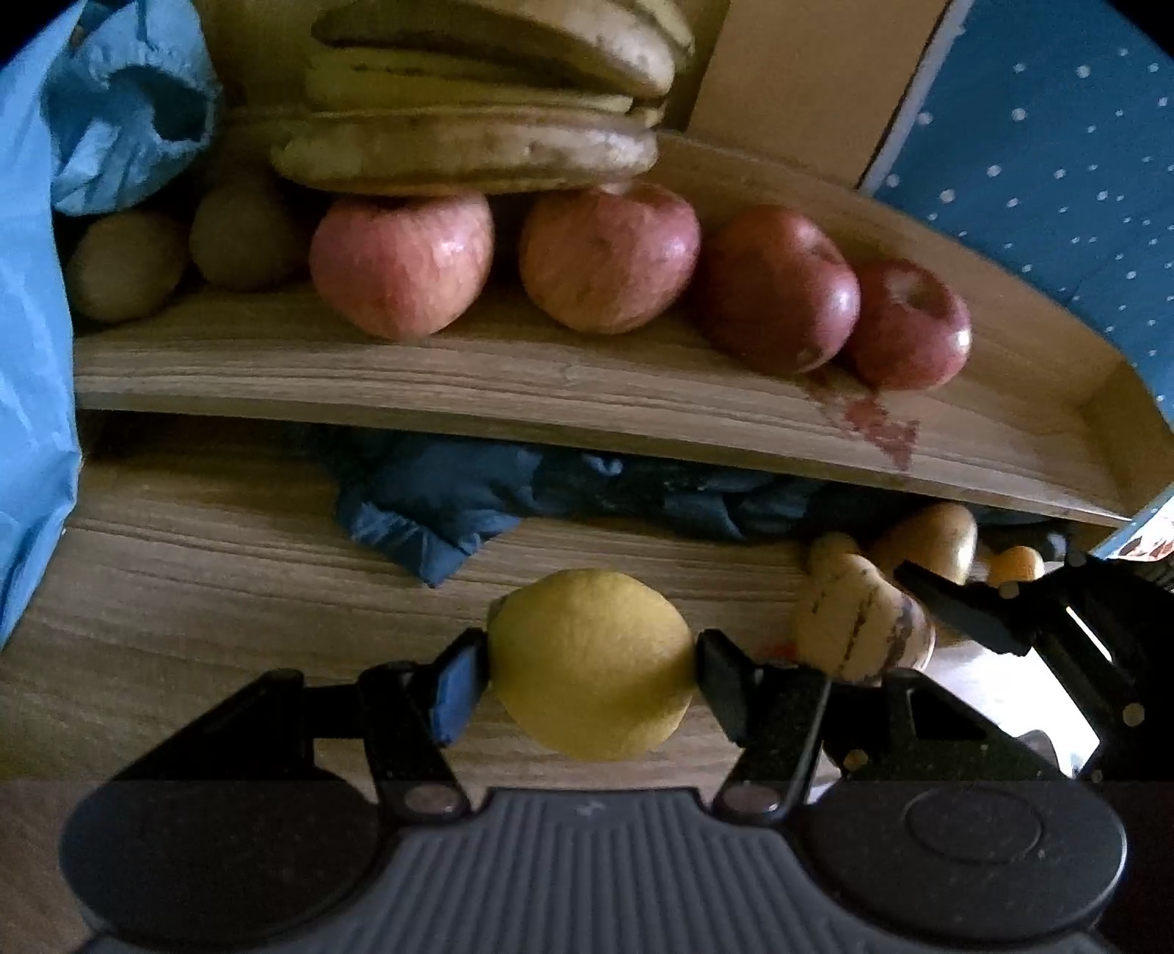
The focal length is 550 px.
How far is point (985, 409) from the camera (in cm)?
25.0
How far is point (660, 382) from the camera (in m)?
0.196
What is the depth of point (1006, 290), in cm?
22.8
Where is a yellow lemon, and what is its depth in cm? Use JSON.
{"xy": [588, 650], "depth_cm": 12.9}
